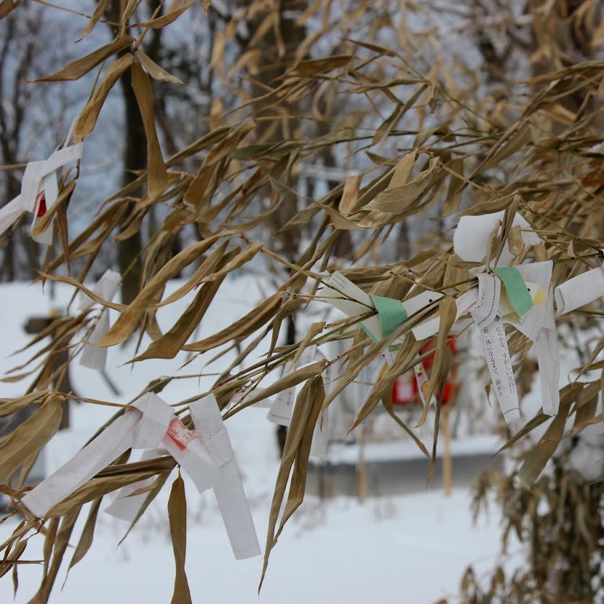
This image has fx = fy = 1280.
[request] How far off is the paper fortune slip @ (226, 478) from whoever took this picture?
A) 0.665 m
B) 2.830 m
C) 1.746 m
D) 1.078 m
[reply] A) 0.665 m
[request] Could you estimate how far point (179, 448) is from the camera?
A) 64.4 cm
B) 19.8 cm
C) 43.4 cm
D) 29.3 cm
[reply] A) 64.4 cm
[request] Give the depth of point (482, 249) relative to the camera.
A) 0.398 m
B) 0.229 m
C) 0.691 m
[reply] C) 0.691 m
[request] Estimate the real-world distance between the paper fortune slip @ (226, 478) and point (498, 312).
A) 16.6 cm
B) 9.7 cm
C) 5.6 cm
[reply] A) 16.6 cm
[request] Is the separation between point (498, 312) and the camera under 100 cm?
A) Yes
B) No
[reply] A) Yes
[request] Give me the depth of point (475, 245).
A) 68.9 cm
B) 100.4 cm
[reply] A) 68.9 cm
